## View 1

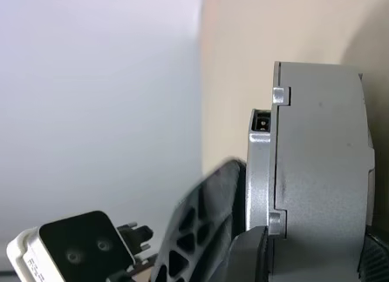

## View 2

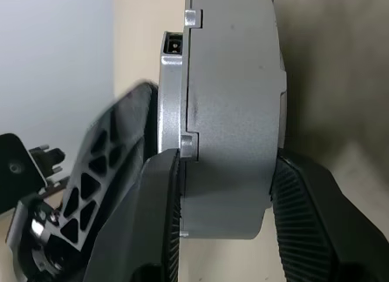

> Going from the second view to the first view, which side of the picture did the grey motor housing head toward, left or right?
right
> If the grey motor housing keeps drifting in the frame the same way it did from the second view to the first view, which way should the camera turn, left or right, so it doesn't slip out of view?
right
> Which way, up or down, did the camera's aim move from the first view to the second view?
down
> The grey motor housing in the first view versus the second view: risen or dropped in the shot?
dropped
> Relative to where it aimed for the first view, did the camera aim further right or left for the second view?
right
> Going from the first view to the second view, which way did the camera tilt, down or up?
down
